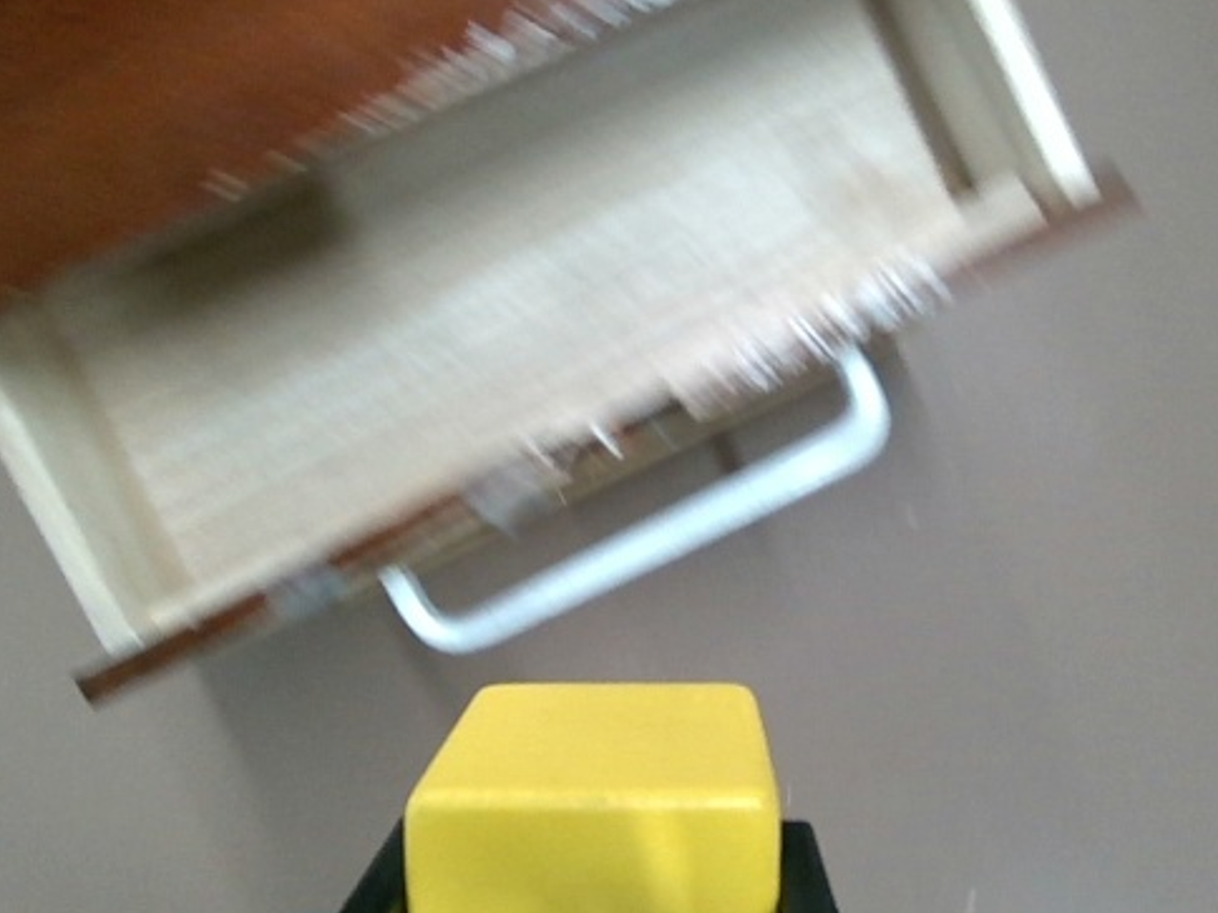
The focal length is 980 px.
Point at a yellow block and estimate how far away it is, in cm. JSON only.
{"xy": [595, 823], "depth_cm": 12.8}
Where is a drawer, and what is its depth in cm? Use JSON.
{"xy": [514, 300], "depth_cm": 33.2}
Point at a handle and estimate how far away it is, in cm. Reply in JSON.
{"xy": [846, 446], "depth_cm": 30.7}
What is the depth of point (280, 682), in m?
0.452
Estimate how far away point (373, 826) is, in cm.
45.5
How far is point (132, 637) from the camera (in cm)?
27.8
